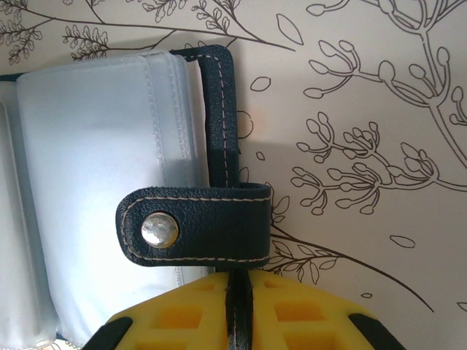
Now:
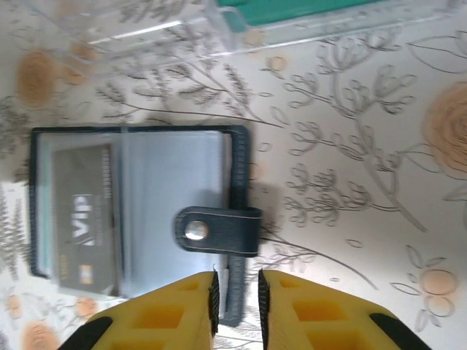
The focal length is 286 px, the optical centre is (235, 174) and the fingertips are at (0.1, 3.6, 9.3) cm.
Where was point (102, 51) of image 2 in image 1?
out of view
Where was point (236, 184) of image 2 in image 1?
[218, 147]
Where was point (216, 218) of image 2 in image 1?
[189, 205]
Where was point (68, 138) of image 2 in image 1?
out of view
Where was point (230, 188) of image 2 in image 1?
[208, 154]
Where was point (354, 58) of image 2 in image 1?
out of view
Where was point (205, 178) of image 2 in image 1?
[160, 139]
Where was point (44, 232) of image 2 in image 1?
out of view
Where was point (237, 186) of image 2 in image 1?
[219, 149]
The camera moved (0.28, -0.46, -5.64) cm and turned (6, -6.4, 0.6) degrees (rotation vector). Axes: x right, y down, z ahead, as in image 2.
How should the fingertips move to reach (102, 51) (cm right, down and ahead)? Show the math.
In image 1: out of view, so can't triangulate
Estimated depth ≈ 17.8 cm
Right of the camera ≈ -8.4 cm
Down from the camera ≈ -7.8 cm
Offset = (right, down, depth) - fingertips = (-8.4, -7.8, 17.8) - (0.1, 3.6, 9.3) = (-8.5, -11.4, 8.5) cm
Between the fingers? no
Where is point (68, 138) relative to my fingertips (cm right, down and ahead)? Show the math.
In image 1: out of view, so can't triangulate
Estimated depth ≈ 17.5 cm
Right of the camera ≈ -10.4 cm
Down from the camera ≈ -2.2 cm
Offset = (right, down, depth) - fingertips = (-10.4, -2.2, 17.5) - (0.1, 3.6, 9.3) = (-10.5, -5.8, 8.2) cm
Between the fingers? no
